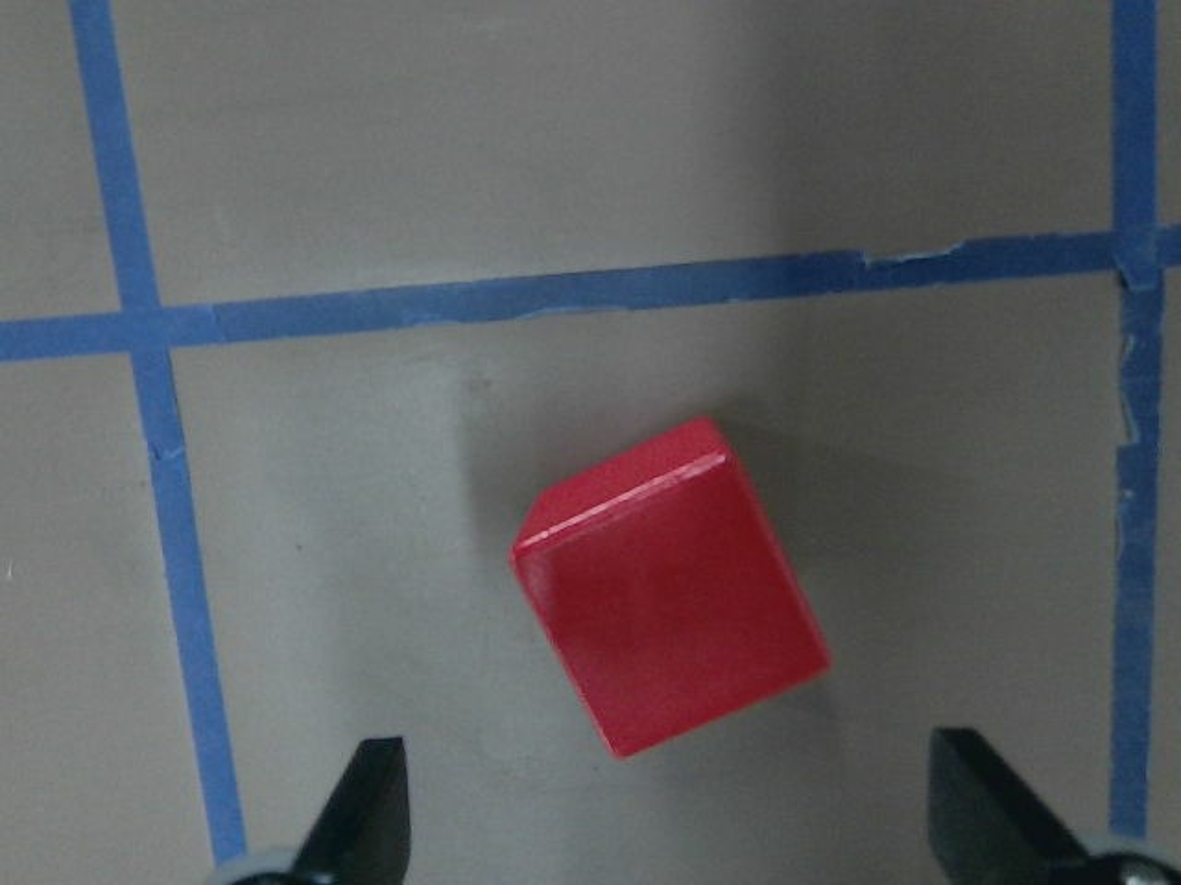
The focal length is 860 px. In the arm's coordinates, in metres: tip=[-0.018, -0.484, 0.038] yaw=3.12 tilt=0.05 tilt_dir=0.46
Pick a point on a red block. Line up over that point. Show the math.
Red block: pixel (661, 589)
Going straight down, the gripper lands at: (660, 726)
Gap right in the picture ≈ 0.000 m
Gap up in the picture ≈ 0.029 m
Picture right, in the arm's axes = (cos(yaw), sin(yaw)) = (cos(3.12), sin(3.12)) = (-1.000, 0.022)
Picture up, in the arm's axes = (-sin(yaw), cos(yaw)) = (-0.022, -1.000)
Move = gap right × picture right + gap up × picture up = 0.000 × (-1.000, 0.022) + 0.029 × (-0.022, -1.000) = (-0.001, -0.029) m
Goal = tip + move = (-0.018, -0.484) + (-0.001, -0.029) = (-0.019, -0.513) m
Distance to move = √((-0.001)² + (-0.029)²) = 0.029 m
Lined up before moving (within 0.02 m)? 0.029 ≥ 0.02, so no
